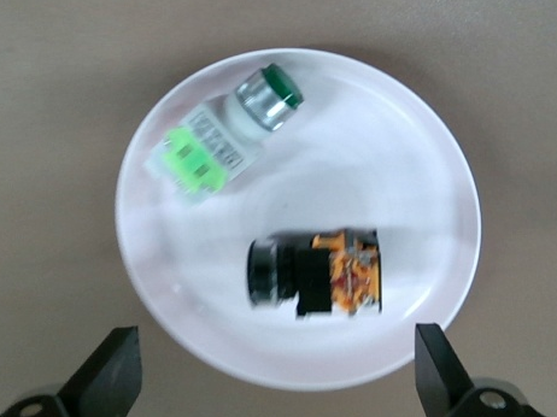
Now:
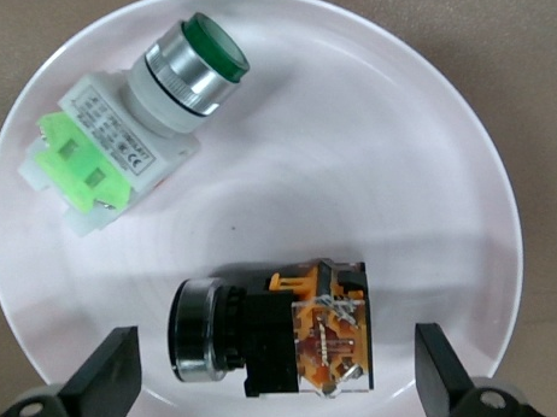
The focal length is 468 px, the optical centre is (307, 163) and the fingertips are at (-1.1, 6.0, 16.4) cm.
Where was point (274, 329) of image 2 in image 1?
[318, 270]
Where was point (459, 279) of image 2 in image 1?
[439, 240]
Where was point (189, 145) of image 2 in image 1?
[259, 148]
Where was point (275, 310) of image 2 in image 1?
[317, 260]
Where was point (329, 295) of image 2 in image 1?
[353, 249]
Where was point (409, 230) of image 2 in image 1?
[407, 208]
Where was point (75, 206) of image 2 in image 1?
[185, 189]
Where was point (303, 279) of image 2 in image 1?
[335, 238]
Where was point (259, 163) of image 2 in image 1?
[306, 161]
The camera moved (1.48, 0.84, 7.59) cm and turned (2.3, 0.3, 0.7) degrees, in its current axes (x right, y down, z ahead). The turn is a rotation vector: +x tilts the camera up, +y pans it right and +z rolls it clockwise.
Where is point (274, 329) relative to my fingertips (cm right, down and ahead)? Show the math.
Same point in image 1: (318, 270)
Lens distortion: small
With the camera's turn undone = (318, 270) rotated by (-2.3, -0.3, -0.7) degrees = (317, 290)
Parallax in x = 317 − 274 = 43 px
Pixels from centre = 317 − 307 = 10 px
Depth = (focal length × move right − pixels from centre × move ahead) ÷ parallax = (468 × 1.48 − 10 × 7.59) ÷ 43 = (692.64 − 75.9) ÷ 43 = 616.74 ÷ 43 = 14.3 cm
Right of the camera = (x − centre x) × depth ÷ focal length = (274 − 307) × 14.3 ÷ 468 = -1.0 cm
Down from the camera = (y − centre y) × depth ÷ focal length = (329 − 163) × 14.3 ÷ 468 = 5.1 cm
From the fingertips = (right, down, depth) − fingertips = (-1.0, 5.1, 14.3) − (-1.1, 6.0, 16.4) = (0.1, -0.9, -2.1) cm
Is that point where the fingertips would close? maybe
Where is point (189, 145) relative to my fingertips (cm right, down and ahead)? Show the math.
Same point in image 1: (259, 148)
Lens distortion: small
With the camera's turn undone = (259, 148) rotated by (-2.3, -0.3, -0.7) degrees = (256, 167)
Parallax in x = 256 − 189 = 67 px
Pixels from centre = 256 − 307 = -51 px
Depth = (focal length × move right − pixels from centre × move ahead) ÷ parallax = (468 × 1.48 − (-51) × 7.59) ÷ 67 = (692.64 − (-387.09)) ÷ 67 = 1079.73 ÷ 67 = 16.1 cm
Right of the camera = (x − centre x) × depth ÷ focal length = (189 − 307) × 16.1 ÷ 468 = -4.1 cm
Down from the camera = (y − centre y) × depth ÷ focal length = (145 − 163) × 16.1 ÷ 468 = -0.6 cm
From the fingertips = (right, down, depth) − fingertips = (-4.1, -0.6, 16.1) − (-1.1, 6.0, 16.4) = (-3.0, -6.6, -0.3) cm
Is that point where the fingertips would close? no
